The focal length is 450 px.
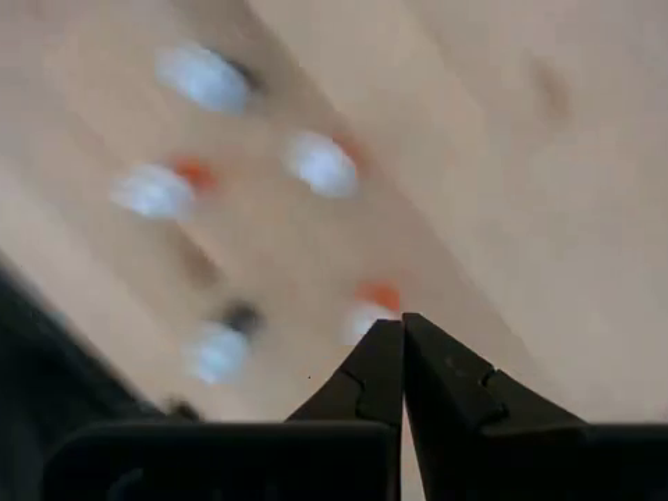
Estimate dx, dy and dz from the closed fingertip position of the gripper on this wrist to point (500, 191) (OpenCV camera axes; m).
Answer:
(0.055, -0.044, 0.082)

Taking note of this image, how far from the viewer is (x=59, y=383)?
25.6 cm

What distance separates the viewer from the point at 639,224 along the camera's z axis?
18.6 centimetres

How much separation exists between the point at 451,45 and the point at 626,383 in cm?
17.5

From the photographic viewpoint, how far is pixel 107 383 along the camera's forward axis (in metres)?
0.251

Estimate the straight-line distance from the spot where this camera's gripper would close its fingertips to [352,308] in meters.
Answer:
0.109

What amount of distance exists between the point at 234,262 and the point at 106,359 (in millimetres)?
96

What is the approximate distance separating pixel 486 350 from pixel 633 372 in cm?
7.0

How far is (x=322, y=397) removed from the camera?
0.065 metres

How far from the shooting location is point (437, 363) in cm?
7.6

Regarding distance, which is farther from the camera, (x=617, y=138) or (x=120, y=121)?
(x=120, y=121)

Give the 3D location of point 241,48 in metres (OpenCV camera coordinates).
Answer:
(-0.038, -0.084, 0.189)

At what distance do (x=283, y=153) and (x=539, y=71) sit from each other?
110 mm

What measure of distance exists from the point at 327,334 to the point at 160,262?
0.089 m

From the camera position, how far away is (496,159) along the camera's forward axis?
0.187 m

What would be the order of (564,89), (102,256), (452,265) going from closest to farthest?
(564,89)
(452,265)
(102,256)

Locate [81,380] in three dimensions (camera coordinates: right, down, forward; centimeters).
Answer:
(-13.9, 7.2, 25.3)

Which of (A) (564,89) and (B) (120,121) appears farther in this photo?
(B) (120,121)

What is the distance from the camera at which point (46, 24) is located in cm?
19.8

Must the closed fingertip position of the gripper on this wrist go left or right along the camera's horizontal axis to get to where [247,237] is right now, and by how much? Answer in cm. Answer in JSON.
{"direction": "left", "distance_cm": 5.6}

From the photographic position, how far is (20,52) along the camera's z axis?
8.01 inches

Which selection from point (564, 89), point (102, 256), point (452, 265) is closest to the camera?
point (564, 89)

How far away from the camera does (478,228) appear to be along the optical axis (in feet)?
0.645

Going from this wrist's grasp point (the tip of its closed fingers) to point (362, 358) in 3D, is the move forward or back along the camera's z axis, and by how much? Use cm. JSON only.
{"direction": "back", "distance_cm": 2.9}

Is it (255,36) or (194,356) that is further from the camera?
(194,356)

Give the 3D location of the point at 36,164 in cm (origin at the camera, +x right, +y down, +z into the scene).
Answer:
(-14.0, -4.0, 21.8)

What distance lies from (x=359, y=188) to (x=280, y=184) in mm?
36
